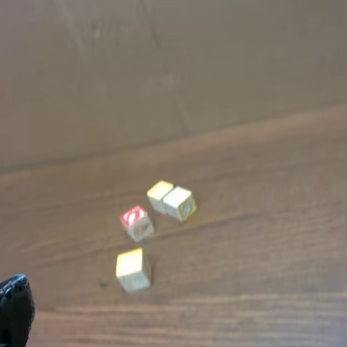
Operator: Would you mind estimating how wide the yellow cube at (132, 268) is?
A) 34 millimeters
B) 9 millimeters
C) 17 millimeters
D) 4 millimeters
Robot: A
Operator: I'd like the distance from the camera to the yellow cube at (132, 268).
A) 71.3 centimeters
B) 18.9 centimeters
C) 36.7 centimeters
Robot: C
